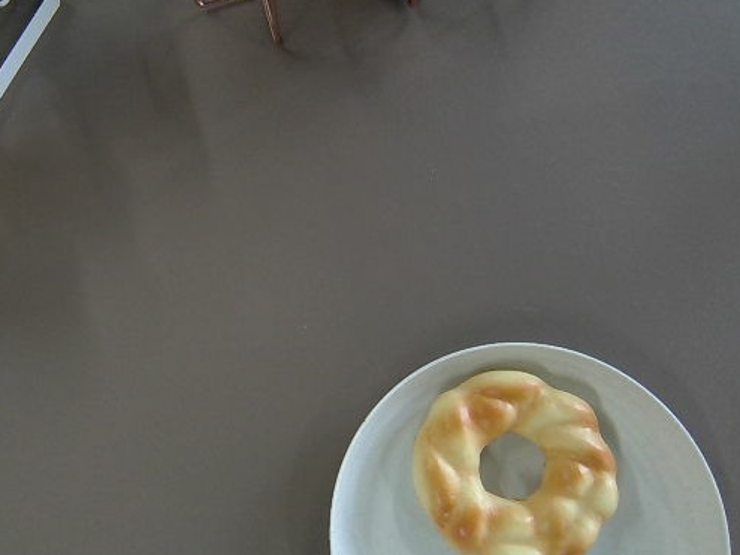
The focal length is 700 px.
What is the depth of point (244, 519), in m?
0.384
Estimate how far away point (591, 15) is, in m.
0.430
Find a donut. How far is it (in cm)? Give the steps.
Location: (516, 537)
Edges: (426, 510), (599, 435)
Size in the image = sqrt((599 - 426)^2 + (510 - 435)^2) = 189 px
Actual size ≈ 9.5 cm
Distance = focal length * actual size / size in the image = 700 * 9.5 / 189 = 35.2 cm
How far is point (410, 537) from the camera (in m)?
0.366
